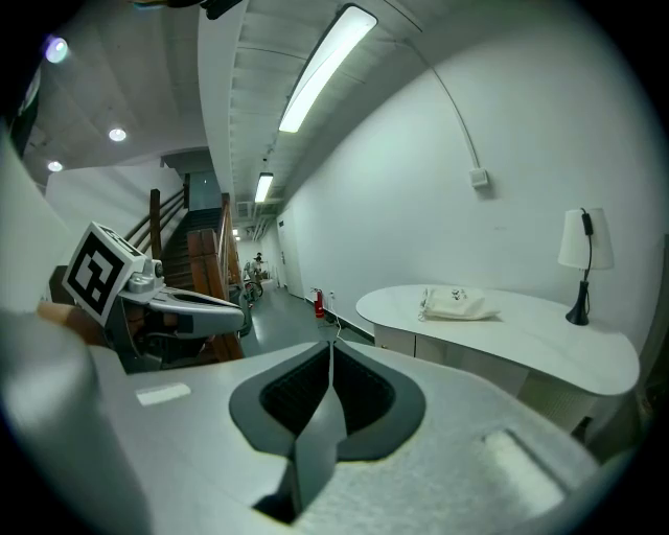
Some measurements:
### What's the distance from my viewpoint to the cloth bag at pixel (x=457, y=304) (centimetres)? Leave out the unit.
50.6

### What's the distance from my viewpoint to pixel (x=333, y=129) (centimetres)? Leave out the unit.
153.4

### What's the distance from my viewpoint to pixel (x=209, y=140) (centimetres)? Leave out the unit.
115.7

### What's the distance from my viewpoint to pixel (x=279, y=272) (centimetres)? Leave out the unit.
460.1

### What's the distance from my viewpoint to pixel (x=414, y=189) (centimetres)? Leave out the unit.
94.4

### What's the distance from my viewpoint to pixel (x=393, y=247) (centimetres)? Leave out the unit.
119.0

